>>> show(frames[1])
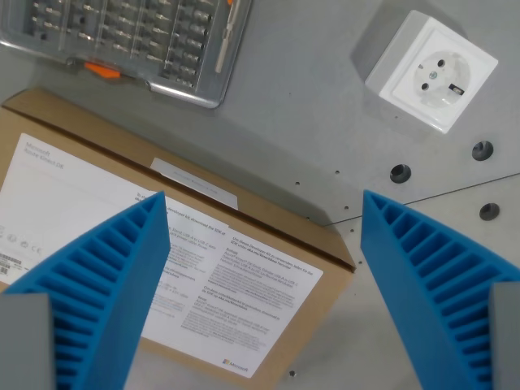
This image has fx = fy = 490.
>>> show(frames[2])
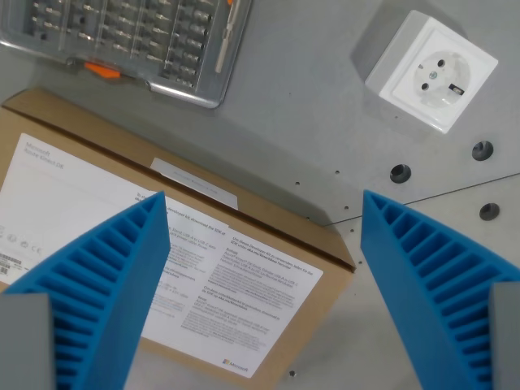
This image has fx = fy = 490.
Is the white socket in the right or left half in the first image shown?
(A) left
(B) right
B
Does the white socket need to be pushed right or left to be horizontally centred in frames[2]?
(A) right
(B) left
B
